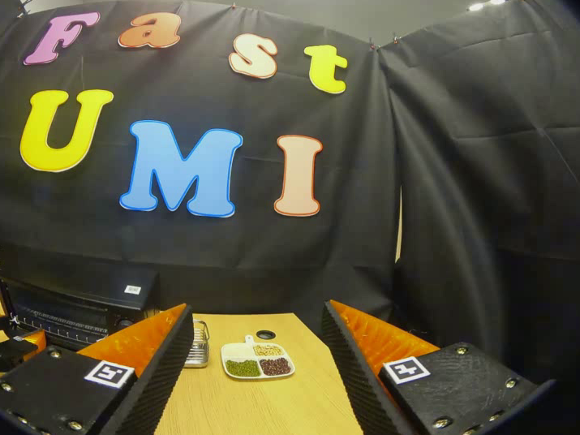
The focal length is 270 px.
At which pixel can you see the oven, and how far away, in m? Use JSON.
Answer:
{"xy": [81, 303], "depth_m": 0.319}

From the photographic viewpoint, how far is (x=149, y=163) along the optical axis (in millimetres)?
653

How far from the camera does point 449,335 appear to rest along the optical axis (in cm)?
66.8

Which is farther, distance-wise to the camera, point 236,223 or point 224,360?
point 236,223

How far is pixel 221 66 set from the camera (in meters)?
0.723

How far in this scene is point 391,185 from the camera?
0.958 metres

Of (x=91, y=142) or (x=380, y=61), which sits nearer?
(x=91, y=142)

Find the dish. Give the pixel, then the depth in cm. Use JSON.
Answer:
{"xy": [258, 361], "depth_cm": 49.2}

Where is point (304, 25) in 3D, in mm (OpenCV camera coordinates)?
(107, -974, 872)

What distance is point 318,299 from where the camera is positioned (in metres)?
0.887

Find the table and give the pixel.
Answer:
(251,428)

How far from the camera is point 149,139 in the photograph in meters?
0.647

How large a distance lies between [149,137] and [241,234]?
0.434 metres

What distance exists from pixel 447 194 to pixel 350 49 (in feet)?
2.801

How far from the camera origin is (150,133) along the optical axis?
0.646 m

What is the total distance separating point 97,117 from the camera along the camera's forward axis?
56.8 centimetres

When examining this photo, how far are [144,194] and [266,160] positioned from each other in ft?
1.287

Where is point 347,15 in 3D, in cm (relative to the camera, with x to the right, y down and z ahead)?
(41.9, -137.0, 109.2)

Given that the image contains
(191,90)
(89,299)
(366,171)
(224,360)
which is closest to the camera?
(89,299)

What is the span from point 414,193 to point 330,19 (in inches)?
46.57
